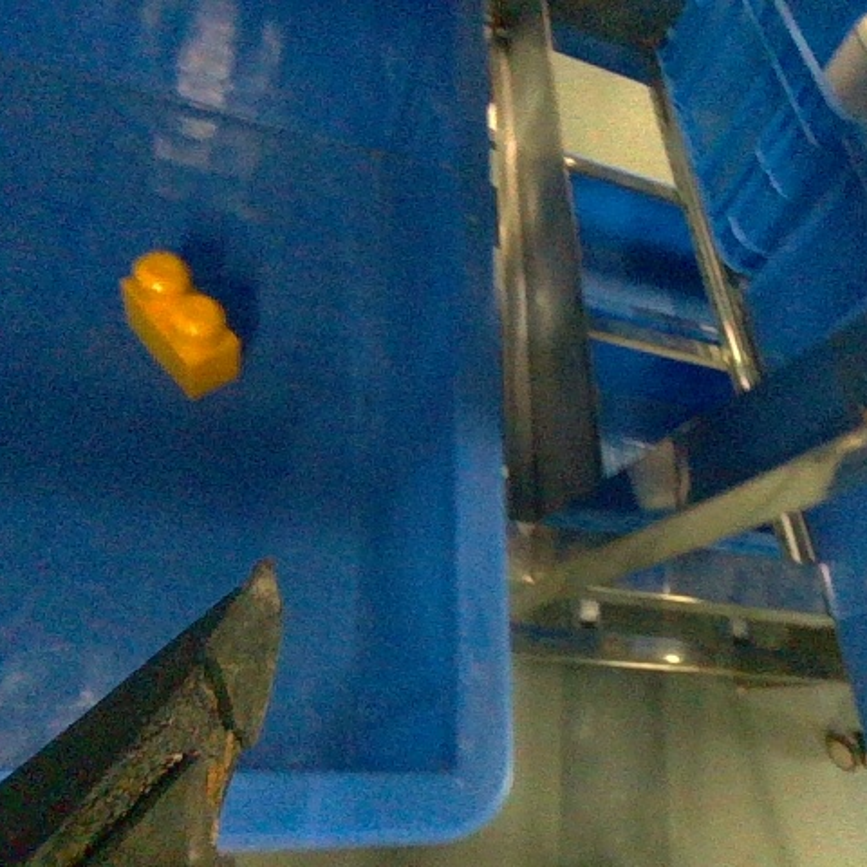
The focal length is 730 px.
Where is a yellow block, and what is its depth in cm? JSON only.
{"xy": [176, 320], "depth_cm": 36.2}
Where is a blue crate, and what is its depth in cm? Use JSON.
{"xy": [833, 206], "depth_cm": 55.3}
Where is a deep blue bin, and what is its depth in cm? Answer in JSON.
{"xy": [297, 145], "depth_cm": 50.3}
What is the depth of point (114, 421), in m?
0.373
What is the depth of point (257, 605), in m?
0.095
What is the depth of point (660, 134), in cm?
79.2
